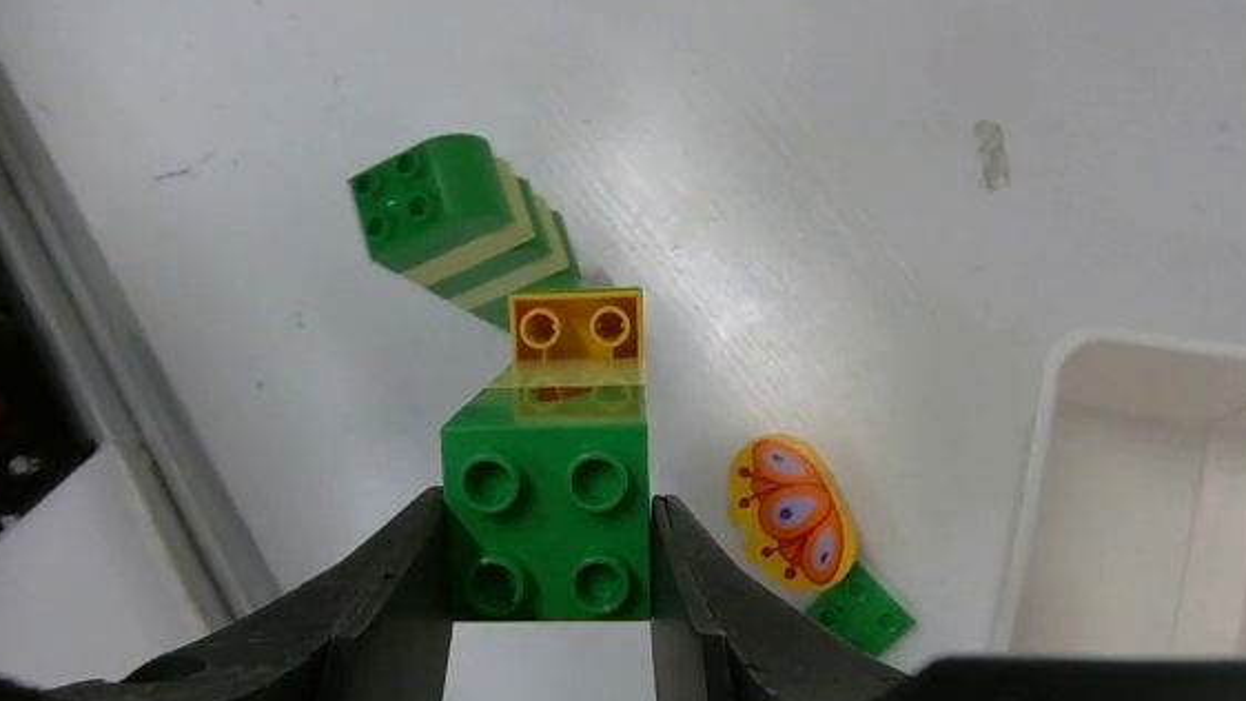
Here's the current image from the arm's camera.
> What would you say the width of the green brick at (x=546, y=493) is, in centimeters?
3.0 cm
